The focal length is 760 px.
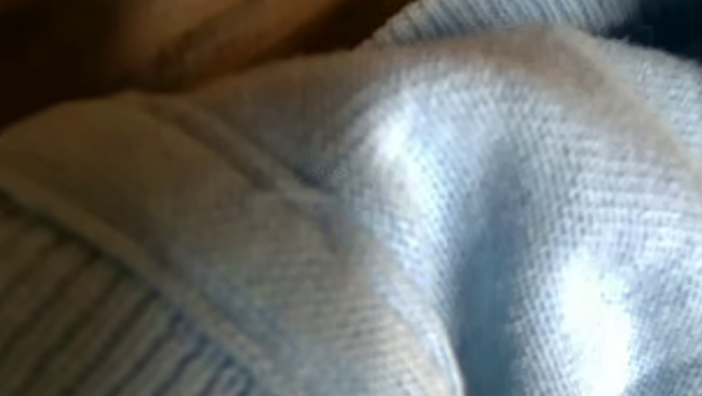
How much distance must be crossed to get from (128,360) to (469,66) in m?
0.044

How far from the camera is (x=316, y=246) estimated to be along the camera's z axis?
66 millimetres

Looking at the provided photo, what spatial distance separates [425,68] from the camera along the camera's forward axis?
76 millimetres

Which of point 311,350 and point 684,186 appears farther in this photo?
point 684,186

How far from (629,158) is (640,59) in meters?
0.018

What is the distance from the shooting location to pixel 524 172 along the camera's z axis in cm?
7.6

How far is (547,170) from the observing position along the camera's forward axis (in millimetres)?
76

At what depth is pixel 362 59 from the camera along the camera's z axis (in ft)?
0.252

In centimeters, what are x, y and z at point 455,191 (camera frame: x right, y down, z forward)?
(1.1, -0.1, 7.5)

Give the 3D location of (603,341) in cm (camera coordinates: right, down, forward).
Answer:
(2.7, 1.6, 7.8)

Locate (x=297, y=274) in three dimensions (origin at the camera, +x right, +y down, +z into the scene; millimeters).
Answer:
(-4, 6, 63)

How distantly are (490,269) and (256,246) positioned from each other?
0.025m

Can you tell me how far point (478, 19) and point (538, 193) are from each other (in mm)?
31

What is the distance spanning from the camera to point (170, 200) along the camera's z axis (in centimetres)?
6.3

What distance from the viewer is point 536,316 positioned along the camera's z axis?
0.244 ft

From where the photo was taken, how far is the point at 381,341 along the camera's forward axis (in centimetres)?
6.4

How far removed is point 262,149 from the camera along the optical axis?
71mm

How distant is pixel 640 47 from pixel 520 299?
39 millimetres

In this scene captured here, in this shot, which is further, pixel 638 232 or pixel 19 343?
pixel 638 232
